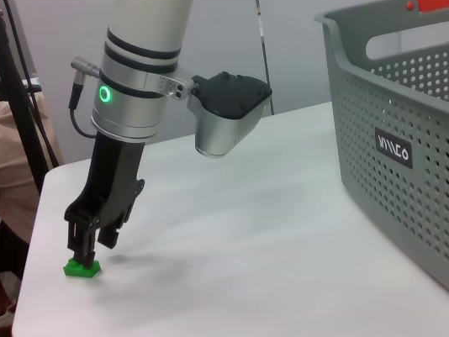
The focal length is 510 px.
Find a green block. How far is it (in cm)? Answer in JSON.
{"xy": [81, 270], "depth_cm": 49.6}
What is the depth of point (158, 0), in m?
0.37
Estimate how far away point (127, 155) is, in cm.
43.6
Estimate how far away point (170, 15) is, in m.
0.38
